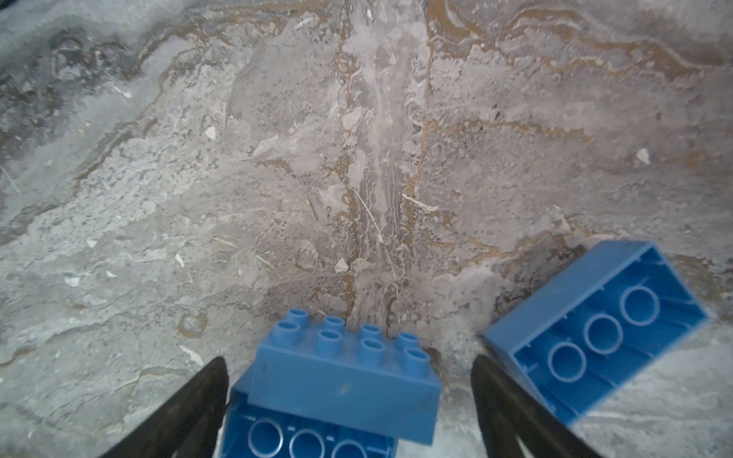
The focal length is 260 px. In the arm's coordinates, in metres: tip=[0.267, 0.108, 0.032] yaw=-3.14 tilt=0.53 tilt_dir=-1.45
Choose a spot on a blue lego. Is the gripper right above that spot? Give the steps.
Blue lego: at (344, 376)
Spot straight below the gripper: (353, 371)
Gap right in the image: about -0.002 m
Gap up in the image: about 0.002 m
Image right, in the arm's axes = (cos(yaw), sin(yaw)) = (cos(-3.14), sin(-3.14)) = (-1.000, -0.002)
Image up, in the arm's axes = (-sin(yaw), cos(yaw)) = (0.002, -1.000)
Move = gap right * image right + gap up * image up = -0.002 * (-1.000, -0.002) + 0.002 * (0.002, -1.000) = (0.002, -0.002) m
Goal = tip + move = (0.267, 0.108) + (0.002, -0.002) = (0.269, 0.106) m
Distance to move = sqrt(0.002^2 + (-0.002)^2) = 0.003 m
Lined up (within 0.02 m)? 0.003 < 0.02, so yes
